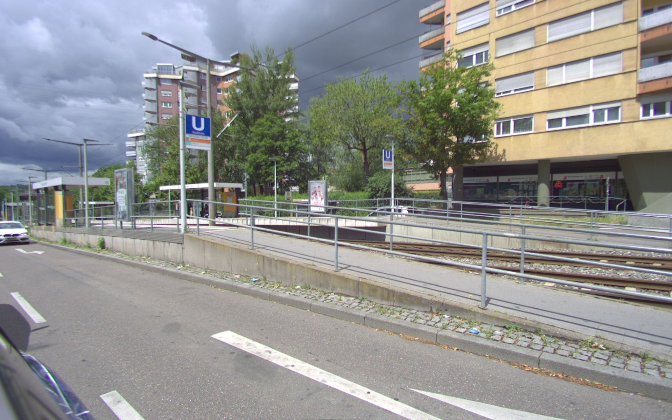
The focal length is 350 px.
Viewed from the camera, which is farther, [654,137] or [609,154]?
[609,154]

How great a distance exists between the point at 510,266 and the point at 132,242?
11.7 meters

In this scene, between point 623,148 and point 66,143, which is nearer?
point 623,148

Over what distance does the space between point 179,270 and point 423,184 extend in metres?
58.5

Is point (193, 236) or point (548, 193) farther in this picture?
point (548, 193)

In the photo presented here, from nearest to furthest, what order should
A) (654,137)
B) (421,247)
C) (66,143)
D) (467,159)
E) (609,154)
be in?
(421,247) → (654,137) → (609,154) → (467,159) → (66,143)

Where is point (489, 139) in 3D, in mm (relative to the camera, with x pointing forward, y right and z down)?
(25224, 11474, -4899)

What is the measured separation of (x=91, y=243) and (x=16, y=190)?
31241 millimetres

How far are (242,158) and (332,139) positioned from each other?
22.9 meters

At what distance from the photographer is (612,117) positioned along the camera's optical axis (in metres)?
20.6

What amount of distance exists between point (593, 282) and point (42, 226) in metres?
30.5

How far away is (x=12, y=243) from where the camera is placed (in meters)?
21.0

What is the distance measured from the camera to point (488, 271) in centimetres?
838

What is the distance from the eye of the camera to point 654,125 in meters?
19.0

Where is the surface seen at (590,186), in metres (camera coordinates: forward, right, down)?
(24.56, 18.29, -1.50)

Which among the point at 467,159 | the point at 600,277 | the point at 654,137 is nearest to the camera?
the point at 600,277

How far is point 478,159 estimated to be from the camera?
22.9 meters

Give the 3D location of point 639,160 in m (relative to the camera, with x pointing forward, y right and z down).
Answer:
(20.47, 18.09, -2.73)

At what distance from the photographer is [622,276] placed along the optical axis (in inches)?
287

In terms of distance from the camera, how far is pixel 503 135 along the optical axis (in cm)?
2465

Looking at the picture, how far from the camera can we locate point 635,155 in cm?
2057

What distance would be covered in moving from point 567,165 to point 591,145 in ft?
15.2

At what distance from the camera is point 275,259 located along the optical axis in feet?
21.6
